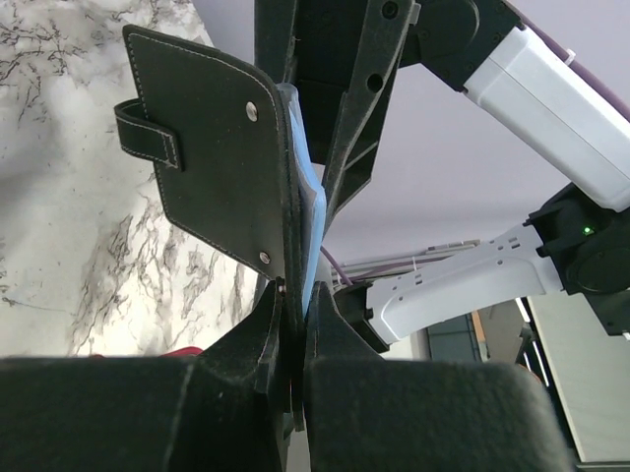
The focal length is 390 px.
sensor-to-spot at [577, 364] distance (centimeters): 259
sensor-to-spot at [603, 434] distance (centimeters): 241
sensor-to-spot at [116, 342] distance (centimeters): 27
